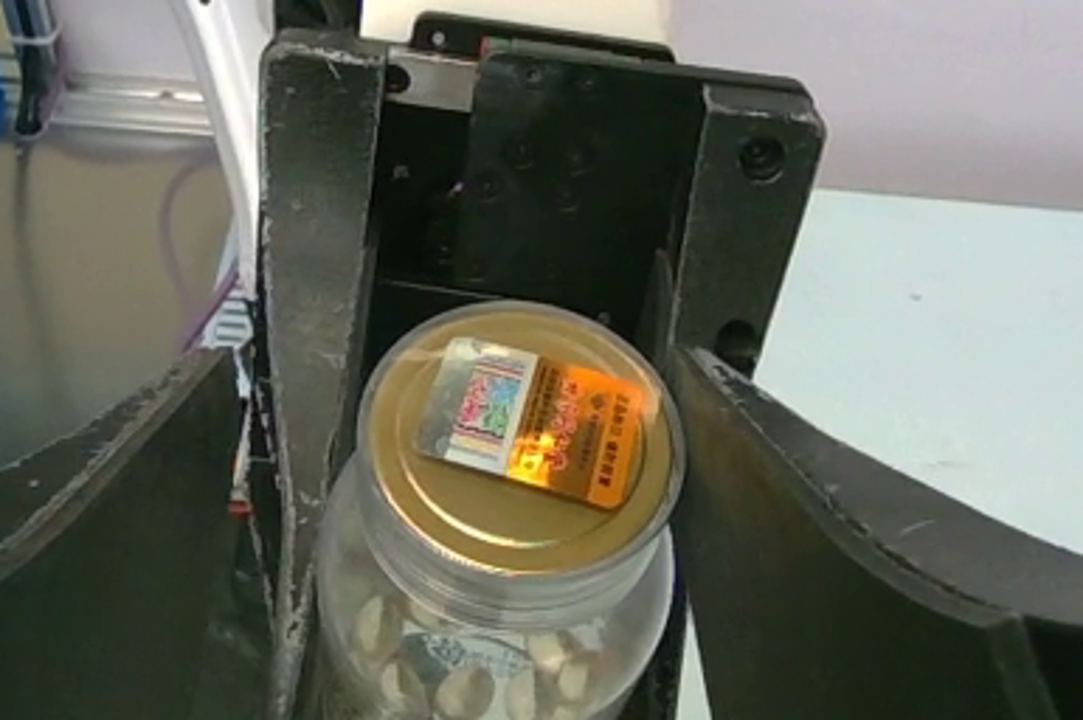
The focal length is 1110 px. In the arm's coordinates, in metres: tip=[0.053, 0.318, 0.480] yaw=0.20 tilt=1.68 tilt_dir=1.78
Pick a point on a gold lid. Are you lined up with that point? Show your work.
Gold lid: at (507, 527)
Going straight down, the gripper lands at: (445, 364)
Gap right in the image ≈ 0.007 m
Gap up in the image ≈ -0.026 m
Image right, in the arm's axes = (cos(yaw), sin(yaw)) = (cos(0.20), sin(0.20)) = (0.980, 0.199)
Image up, in the arm's axes = (-sin(yaw), cos(yaw)) = (-0.199, 0.980)
Move = gap right × image right + gap up × image up = 0.007 × (0.980, 0.199) + (-0.026) × (-0.199, 0.980) = (0.012, -0.024) m
Target = tip + move = (0.053, 0.318) + (0.012, -0.024) = (0.065, 0.294) m
Distance to move = √(0.012² + (-0.024)²) = 0.027 m
Lined up (within 0.02 m)? 0.027 ≥ 0.02, so no
